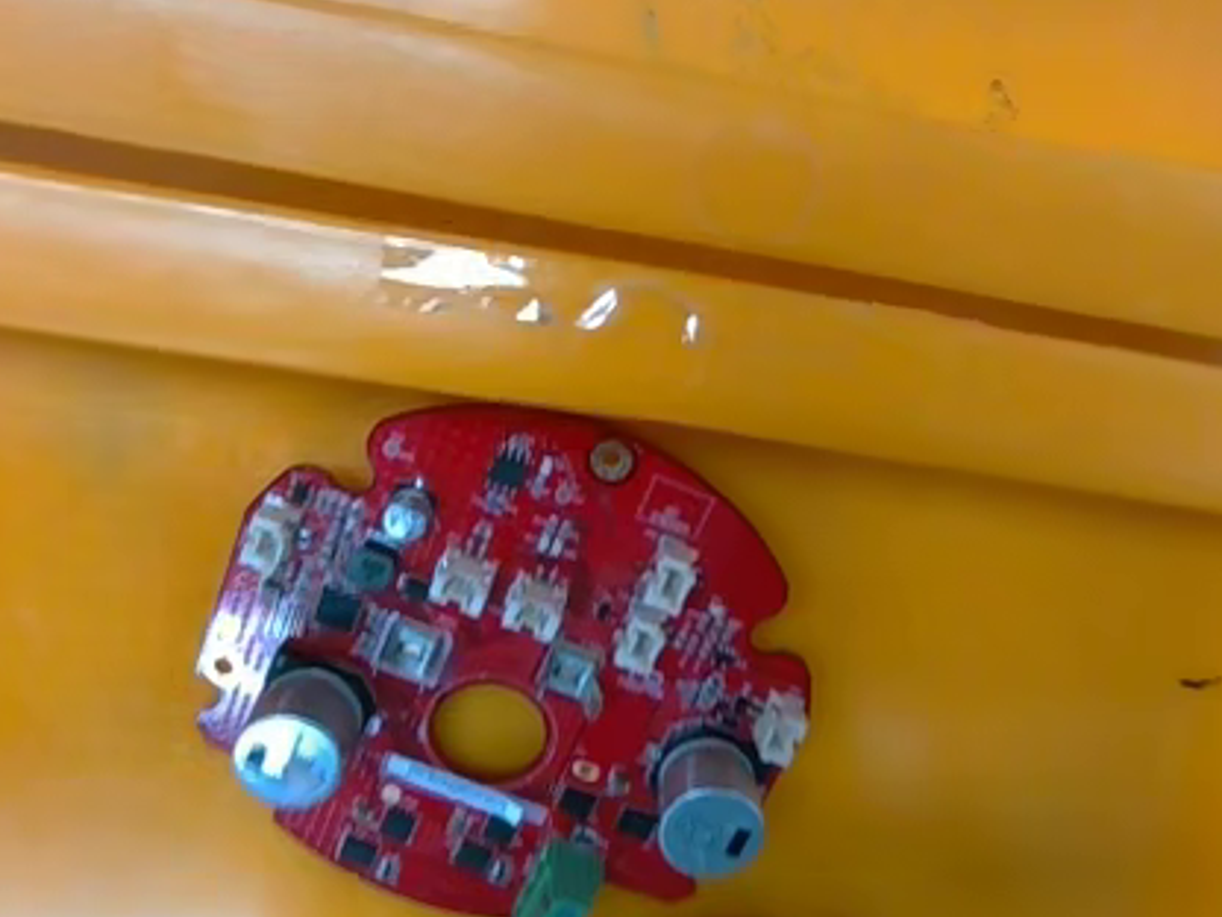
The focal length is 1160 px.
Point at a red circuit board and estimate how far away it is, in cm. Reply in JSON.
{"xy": [577, 527], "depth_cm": 17.2}
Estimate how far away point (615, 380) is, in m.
0.13
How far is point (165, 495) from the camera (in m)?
0.17
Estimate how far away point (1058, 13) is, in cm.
16.6
